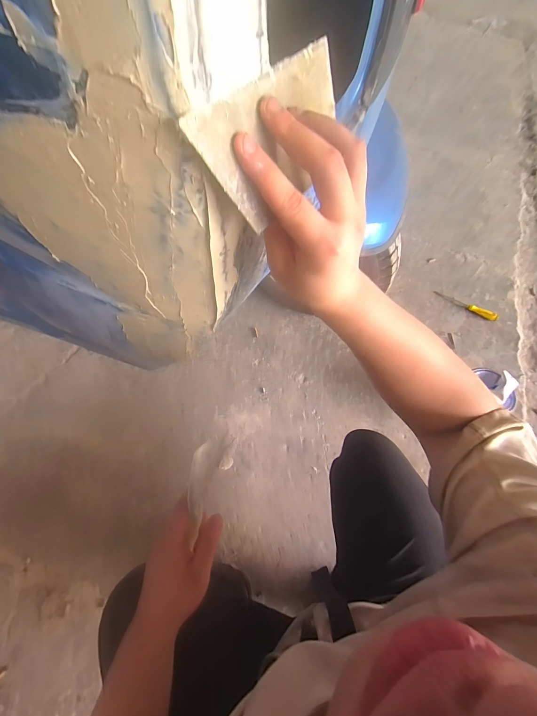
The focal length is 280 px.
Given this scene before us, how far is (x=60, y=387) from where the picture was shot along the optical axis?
1.03 metres

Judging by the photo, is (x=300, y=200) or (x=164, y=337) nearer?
(x=300, y=200)

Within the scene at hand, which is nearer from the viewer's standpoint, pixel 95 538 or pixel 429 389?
pixel 429 389

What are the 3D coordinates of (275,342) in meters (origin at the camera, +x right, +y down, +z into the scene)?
(0.029, -0.062, 1.114)

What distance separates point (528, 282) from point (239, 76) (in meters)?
1.60

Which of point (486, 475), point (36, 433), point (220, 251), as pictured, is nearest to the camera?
point (220, 251)

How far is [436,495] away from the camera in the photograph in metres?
0.32

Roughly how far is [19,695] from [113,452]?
58.4 cm

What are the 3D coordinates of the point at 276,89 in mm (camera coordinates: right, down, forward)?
(5, -169, 179)

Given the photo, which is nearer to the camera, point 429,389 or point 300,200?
point 300,200

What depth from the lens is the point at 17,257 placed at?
314 mm

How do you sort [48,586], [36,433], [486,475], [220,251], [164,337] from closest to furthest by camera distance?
1. [220,251]
2. [486,475]
3. [164,337]
4. [48,586]
5. [36,433]

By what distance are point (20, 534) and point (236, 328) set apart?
3.063 feet

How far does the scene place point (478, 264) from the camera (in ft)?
4.22

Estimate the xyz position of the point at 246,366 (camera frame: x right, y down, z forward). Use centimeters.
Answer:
(-8.4, 3.1, 106.8)

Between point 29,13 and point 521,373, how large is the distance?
4.759ft

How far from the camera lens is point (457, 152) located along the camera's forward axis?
1.62m

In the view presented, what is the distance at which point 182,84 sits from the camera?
136 mm

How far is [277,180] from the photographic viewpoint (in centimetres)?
17.9

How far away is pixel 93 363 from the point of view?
3.495ft

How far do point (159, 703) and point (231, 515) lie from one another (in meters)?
0.56

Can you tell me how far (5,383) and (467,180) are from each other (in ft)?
7.74

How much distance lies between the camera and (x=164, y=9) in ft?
0.38
